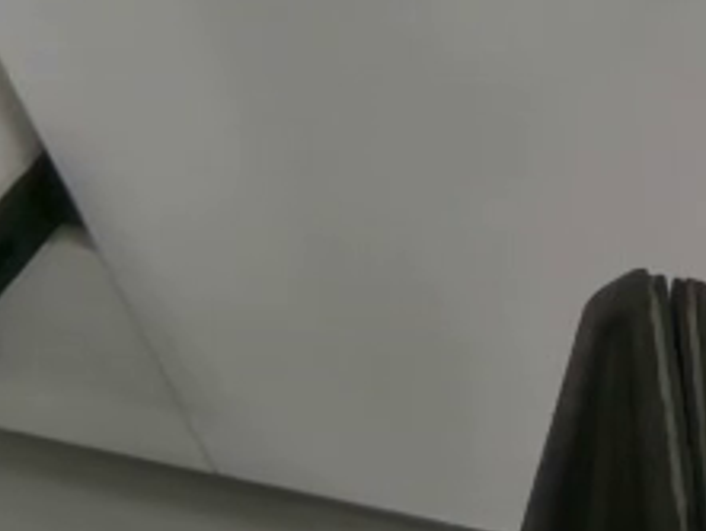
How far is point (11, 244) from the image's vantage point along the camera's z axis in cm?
59.4

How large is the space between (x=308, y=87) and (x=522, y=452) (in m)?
0.284

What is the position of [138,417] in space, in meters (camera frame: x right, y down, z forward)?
(-0.146, 0.109, 0.790)

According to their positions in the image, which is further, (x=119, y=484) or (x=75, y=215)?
(x=119, y=484)

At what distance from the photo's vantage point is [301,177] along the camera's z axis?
530 millimetres

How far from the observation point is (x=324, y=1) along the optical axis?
44.2cm

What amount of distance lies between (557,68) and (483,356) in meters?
0.212

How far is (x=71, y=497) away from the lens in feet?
2.831

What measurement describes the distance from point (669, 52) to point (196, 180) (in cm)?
26.1

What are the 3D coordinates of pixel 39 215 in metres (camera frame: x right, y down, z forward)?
(-0.160, -0.025, 0.610)

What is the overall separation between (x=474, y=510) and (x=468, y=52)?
1.284 feet

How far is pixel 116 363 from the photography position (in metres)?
0.737

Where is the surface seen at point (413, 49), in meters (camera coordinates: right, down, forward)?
(0.027, -0.088, 0.442)

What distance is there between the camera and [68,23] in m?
0.510

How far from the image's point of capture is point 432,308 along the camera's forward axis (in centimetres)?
57.1

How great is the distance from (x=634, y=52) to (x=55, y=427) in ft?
1.953

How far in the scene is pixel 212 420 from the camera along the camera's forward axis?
75.8 cm

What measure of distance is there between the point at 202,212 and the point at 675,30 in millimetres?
283

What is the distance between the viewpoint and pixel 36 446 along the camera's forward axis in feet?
2.962

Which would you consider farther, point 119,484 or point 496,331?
point 119,484
